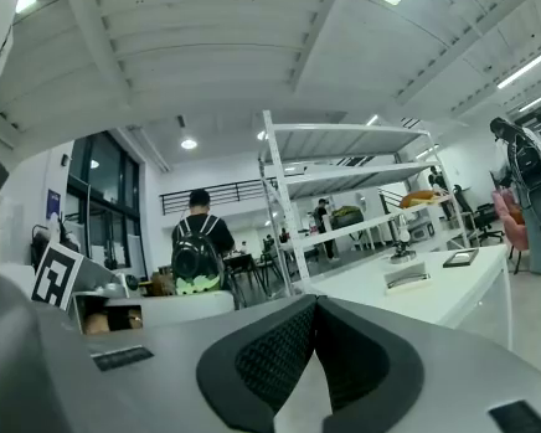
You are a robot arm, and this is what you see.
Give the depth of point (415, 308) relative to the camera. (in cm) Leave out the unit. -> 38
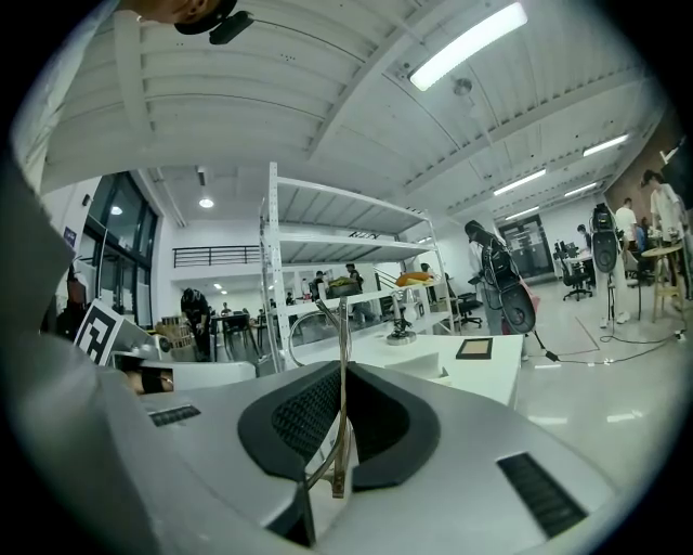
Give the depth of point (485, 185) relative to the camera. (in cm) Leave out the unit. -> 277
